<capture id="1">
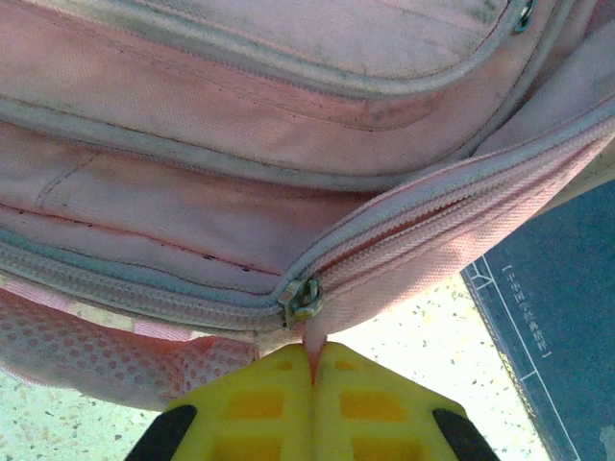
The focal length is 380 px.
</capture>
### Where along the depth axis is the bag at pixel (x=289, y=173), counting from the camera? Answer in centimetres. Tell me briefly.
11.8cm, roughly.

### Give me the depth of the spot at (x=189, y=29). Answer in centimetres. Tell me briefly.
Depth: 9.7cm.

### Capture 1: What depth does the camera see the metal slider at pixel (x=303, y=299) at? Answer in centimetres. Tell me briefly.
Looks like 10.0cm.

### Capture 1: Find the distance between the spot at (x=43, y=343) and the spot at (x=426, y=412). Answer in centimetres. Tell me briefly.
Estimated: 10.3cm.

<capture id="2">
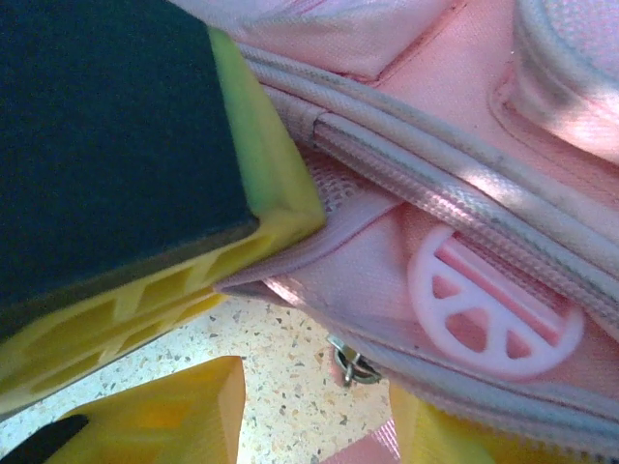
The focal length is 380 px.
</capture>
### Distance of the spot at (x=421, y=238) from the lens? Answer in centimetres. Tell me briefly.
The spot at (x=421, y=238) sits about 7.2cm away.

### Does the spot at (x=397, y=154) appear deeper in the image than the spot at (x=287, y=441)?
Nope.

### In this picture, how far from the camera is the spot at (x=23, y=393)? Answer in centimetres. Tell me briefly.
Depth: 4.9cm.

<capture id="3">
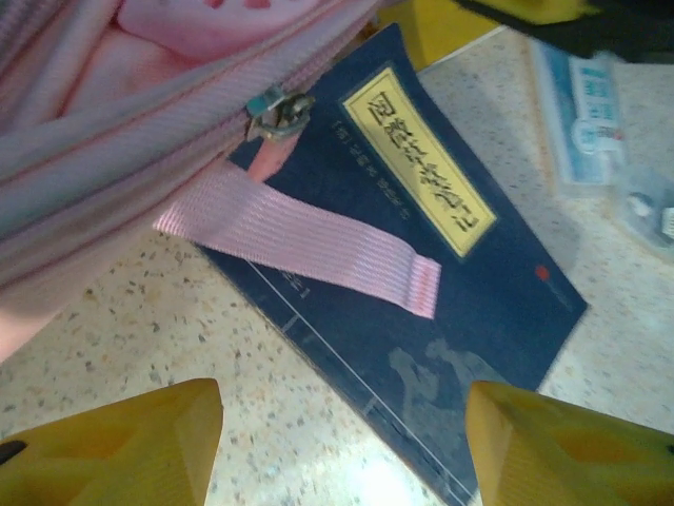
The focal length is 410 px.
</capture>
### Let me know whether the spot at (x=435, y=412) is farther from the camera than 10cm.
Yep.

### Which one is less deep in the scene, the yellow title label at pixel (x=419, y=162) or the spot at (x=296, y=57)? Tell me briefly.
It's the spot at (x=296, y=57).

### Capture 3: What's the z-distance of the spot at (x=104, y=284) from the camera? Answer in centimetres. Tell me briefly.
I'd estimate 14.6cm.

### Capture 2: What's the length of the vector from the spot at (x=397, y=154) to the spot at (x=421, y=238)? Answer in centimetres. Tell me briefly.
Around 1.7cm.

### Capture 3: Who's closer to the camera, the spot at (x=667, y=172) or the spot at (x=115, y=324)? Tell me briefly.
That would be the spot at (x=115, y=324).

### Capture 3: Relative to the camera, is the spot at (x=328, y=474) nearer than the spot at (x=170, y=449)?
Nope.

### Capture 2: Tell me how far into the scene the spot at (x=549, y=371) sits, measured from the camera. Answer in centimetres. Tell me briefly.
6.2cm from the camera.

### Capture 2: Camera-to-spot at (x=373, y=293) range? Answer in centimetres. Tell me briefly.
About 6.7cm from the camera.

